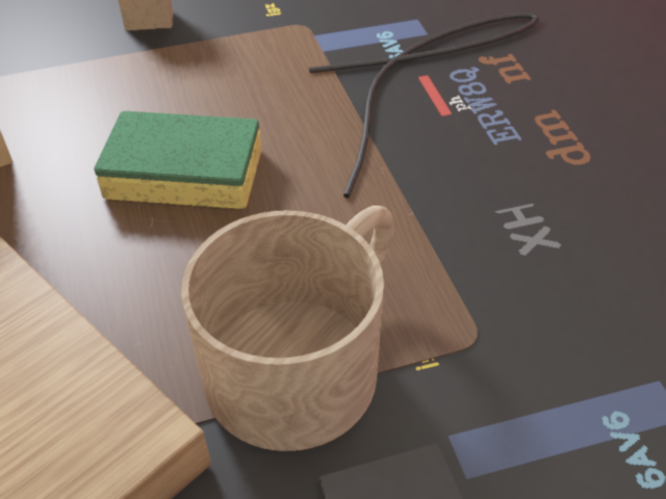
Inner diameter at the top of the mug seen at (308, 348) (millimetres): 79
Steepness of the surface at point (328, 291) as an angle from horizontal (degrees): 89
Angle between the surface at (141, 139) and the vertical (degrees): 90
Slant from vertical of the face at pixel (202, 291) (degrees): 0
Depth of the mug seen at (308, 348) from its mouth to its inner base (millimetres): 62
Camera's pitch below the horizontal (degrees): 47
